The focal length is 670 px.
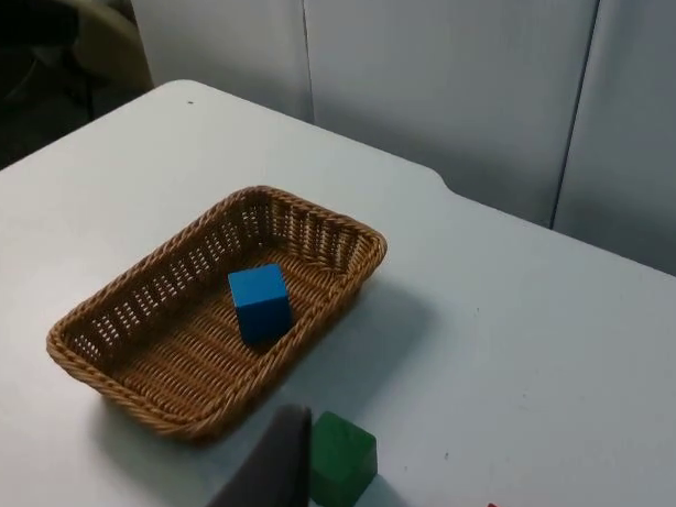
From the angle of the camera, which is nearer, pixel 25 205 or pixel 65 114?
pixel 25 205

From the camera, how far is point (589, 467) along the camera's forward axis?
0.547 m

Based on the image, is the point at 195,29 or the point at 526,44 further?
the point at 195,29

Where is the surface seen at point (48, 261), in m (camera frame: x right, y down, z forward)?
(-0.329, 0.009, 0.770)

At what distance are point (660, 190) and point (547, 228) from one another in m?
0.153

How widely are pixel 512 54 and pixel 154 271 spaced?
0.460m

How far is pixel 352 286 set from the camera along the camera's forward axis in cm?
63.0

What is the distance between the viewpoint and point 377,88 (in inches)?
36.49

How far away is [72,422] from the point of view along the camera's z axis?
1.968ft

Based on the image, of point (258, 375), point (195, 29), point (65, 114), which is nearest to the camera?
point (258, 375)

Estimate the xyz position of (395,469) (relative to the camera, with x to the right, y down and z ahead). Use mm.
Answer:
(48, 179, 553)

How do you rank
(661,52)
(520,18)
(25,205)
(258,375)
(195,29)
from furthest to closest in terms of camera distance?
(195,29)
(25,205)
(520,18)
(661,52)
(258,375)

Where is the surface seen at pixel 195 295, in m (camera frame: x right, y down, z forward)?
(-0.150, 0.044, 0.705)

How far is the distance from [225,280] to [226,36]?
20.21 inches

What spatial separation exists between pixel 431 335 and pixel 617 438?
18.7 centimetres

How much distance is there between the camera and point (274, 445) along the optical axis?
0.097 meters

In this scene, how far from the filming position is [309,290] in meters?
0.707

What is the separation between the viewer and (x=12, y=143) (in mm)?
2451

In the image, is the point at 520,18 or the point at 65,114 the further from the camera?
the point at 65,114

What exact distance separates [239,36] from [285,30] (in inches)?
4.18

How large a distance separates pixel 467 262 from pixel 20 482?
0.482m

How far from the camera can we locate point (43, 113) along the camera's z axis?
259.4cm

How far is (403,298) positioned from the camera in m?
0.702
